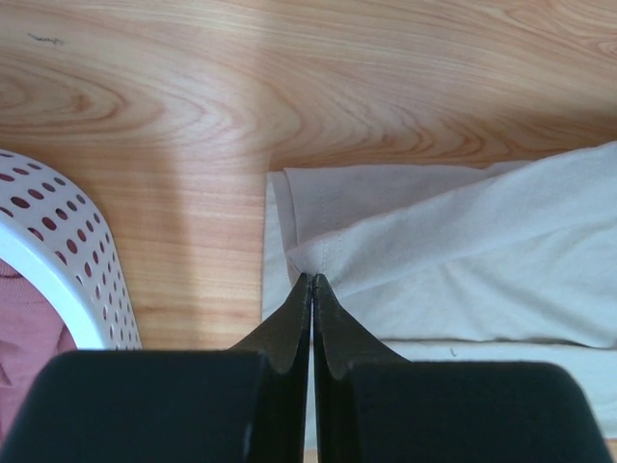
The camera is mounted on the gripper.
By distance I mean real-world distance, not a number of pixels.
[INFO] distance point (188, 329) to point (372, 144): 0.163m.
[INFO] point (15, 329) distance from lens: 0.139m.
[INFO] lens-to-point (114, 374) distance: 0.032m.
